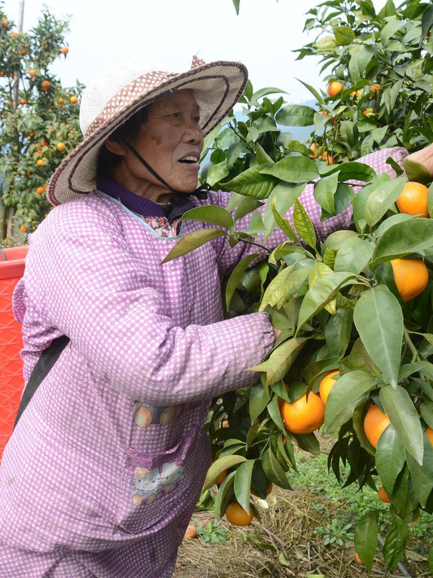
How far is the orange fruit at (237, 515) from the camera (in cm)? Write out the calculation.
Opposite edges: (225, 514), (253, 514)
Physical size ~ 5.4 cm
Size in pixels = 253 - 225 = 28 px
Focal length ~ 630 px
Depth = focal length * physical size / size in pixels = 630 * 5.4 / 28 = 121.5 cm
